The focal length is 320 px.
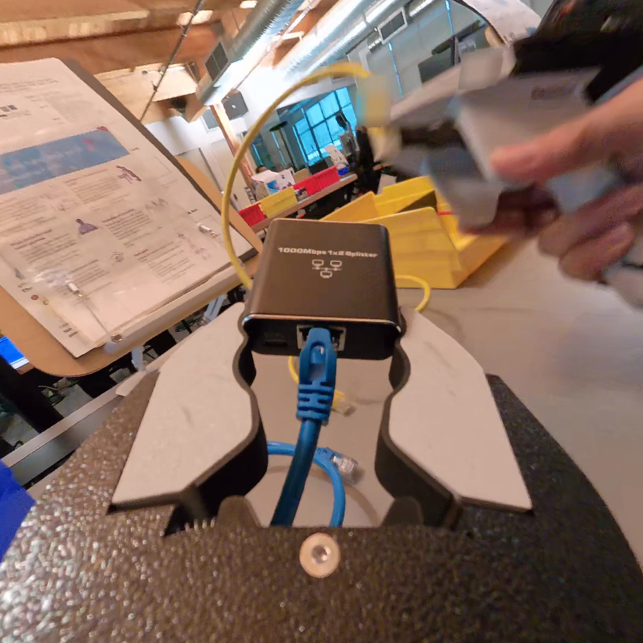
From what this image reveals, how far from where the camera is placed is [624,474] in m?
0.15

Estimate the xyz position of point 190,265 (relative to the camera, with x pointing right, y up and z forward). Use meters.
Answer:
(-0.187, 0.079, 0.463)

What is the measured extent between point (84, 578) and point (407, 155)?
198mm

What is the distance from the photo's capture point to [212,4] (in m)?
4.19

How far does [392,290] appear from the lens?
11.2 cm

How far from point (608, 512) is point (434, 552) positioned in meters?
0.04

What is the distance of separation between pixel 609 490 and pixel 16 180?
63.2 centimetres

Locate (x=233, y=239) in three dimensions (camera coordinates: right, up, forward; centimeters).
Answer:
(-14.0, 12.9, 51.4)

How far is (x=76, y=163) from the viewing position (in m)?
0.45

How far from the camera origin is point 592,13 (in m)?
0.14

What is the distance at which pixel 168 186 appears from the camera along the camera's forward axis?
0.50 meters

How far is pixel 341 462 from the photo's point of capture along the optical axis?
21.3 centimetres

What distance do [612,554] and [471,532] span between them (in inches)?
0.85

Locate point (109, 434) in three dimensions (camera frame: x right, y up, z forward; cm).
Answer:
(-4.8, -2.5, 7.1)

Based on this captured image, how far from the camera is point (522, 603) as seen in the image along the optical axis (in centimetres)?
4.3

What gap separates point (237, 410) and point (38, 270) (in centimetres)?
44.3

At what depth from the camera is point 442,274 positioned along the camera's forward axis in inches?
14.89

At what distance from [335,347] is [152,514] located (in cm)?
6.8
